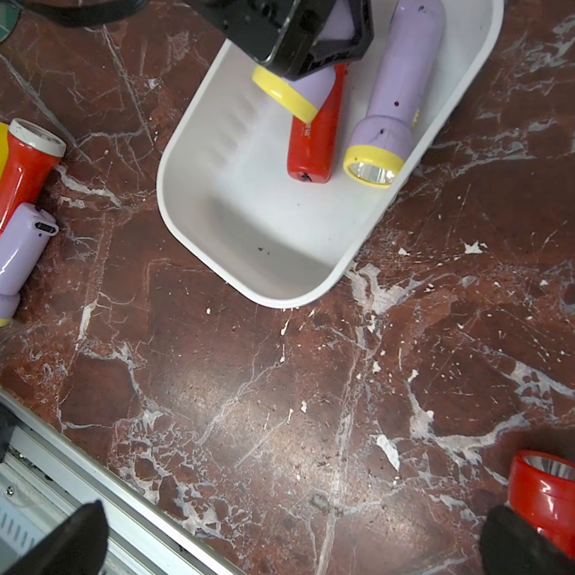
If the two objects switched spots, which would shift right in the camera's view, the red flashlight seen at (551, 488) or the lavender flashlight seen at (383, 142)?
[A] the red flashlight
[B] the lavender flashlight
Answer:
[B] the lavender flashlight
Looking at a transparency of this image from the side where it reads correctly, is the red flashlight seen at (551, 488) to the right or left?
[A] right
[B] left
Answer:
[A] right
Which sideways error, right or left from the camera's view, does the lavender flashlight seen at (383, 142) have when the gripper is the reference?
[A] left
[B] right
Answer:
[B] right
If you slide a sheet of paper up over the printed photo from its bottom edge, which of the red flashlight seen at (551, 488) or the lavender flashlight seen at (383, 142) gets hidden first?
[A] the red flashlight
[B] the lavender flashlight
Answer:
[A] the red flashlight
